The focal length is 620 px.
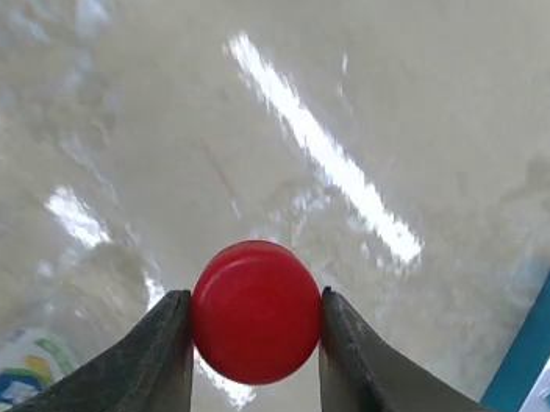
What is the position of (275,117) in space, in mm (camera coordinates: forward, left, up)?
(341, 0, 48)

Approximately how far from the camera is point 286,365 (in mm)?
139

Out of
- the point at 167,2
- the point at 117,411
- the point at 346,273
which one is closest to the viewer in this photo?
the point at 117,411

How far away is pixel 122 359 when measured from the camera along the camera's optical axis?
0.099 meters

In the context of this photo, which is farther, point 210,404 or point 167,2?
point 210,404

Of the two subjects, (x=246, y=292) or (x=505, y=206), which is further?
(x=505, y=206)

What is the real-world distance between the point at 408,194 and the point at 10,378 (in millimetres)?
226

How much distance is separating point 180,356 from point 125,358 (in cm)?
2.0

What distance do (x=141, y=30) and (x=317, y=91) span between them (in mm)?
100

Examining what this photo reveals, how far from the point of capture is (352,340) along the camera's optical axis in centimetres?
10.8

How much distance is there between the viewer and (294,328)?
13.7cm

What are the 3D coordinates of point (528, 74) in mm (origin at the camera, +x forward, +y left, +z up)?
(349, -142, 74)

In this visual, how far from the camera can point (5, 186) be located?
33.3 centimetres

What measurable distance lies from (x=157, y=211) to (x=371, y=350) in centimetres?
25.3

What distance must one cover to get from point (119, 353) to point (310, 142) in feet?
0.832

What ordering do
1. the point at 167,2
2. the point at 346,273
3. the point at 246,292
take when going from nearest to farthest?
the point at 246,292 → the point at 167,2 → the point at 346,273

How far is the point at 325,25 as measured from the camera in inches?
13.25

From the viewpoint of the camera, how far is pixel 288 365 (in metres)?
0.139

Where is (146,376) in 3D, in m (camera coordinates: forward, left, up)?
(0.092, 0.020, -0.026)

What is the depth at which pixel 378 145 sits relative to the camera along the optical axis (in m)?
0.347

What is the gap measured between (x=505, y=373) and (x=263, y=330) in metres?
0.273

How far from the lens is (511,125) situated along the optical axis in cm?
35.2

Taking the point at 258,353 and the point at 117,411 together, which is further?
the point at 258,353
